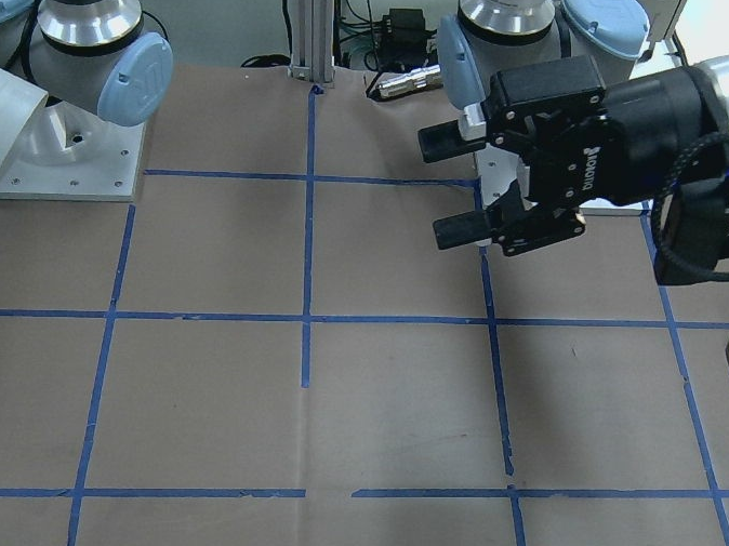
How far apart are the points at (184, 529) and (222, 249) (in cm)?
39.4
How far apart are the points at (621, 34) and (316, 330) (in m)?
0.519
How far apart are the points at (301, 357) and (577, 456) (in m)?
0.355
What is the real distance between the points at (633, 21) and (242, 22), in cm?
167.3
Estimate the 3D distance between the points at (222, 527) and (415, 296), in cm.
39.0
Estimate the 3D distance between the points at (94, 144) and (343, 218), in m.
0.374
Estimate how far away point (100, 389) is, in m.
0.906
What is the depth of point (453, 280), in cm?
101.2
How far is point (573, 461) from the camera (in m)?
0.890
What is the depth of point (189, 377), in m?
0.918
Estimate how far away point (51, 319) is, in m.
0.949
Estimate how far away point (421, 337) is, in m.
0.963
